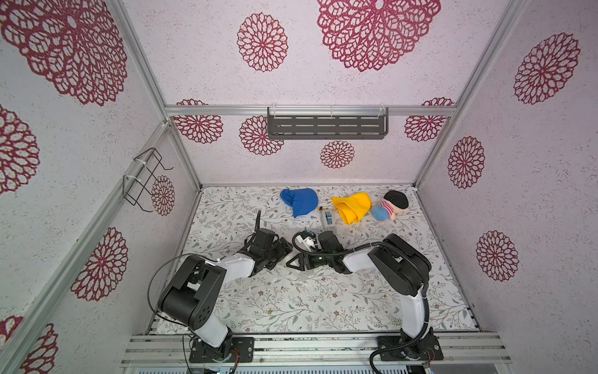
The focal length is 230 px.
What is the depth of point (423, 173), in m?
1.200
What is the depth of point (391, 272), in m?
0.541
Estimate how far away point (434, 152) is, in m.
1.096
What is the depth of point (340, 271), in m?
0.766
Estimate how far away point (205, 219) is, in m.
1.100
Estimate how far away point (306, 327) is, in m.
0.802
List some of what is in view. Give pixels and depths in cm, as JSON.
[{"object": "aluminium front rail frame", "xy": [272, 349], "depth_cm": 77.2}, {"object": "yellow cloth raincoat", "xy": [352, 208], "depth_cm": 104.5}, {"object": "grey tape dispenser", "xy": [329, 215], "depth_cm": 105.0}, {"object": "blue cloth hat", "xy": [302, 201], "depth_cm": 112.2}]
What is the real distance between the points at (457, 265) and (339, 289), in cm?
53.6
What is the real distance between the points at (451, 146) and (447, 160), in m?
0.062
